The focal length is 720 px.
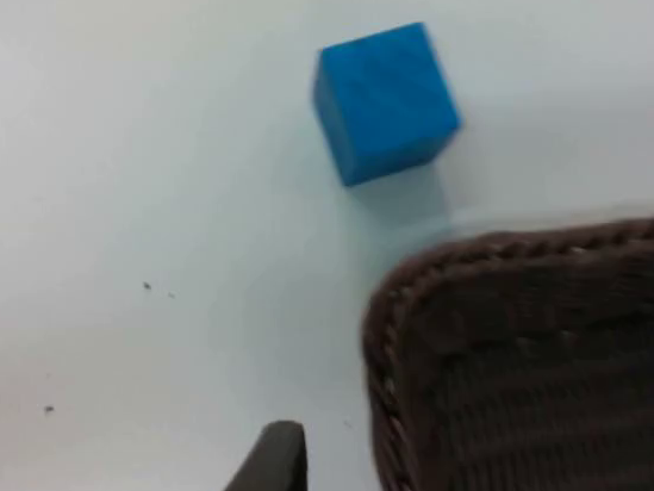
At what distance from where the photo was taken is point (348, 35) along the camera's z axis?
366 mm

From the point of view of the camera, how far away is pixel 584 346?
1.086ft

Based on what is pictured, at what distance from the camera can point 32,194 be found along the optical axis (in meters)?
0.331

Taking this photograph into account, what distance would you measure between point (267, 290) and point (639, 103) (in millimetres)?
215

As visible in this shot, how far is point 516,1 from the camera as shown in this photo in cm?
38.1

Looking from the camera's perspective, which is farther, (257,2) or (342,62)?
(257,2)

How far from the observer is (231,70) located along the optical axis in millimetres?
354

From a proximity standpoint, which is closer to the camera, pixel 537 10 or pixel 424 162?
pixel 424 162

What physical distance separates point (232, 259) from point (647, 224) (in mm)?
179

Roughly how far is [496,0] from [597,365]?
7.52 inches

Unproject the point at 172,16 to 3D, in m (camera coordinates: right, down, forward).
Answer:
(-0.074, -0.110, 0.356)

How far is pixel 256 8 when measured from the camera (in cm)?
36.2

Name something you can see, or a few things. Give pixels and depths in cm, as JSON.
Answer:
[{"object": "blue cube", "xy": [386, 101], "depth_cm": 30.7}]

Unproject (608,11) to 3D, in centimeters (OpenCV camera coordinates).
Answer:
(14.7, -12.3, 38.7)

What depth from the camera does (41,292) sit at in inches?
12.70

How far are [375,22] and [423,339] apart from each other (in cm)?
16.5

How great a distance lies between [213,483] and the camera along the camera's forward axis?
0.314 metres

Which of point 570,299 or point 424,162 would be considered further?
point 424,162
